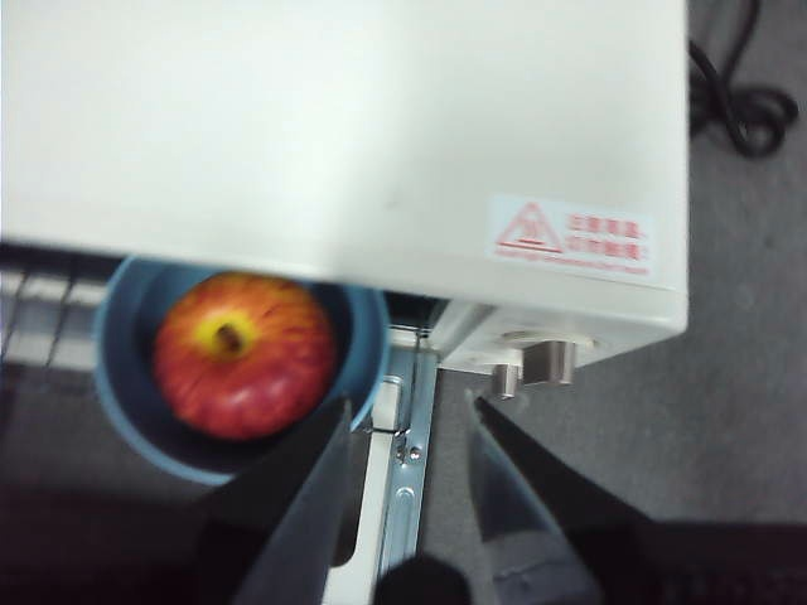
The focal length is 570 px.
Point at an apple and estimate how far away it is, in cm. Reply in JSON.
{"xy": [245, 347], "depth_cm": 22.4}
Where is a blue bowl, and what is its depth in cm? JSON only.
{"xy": [144, 286], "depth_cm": 23.8}
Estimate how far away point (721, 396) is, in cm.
38.8
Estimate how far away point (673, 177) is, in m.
0.192
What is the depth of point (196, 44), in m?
0.189
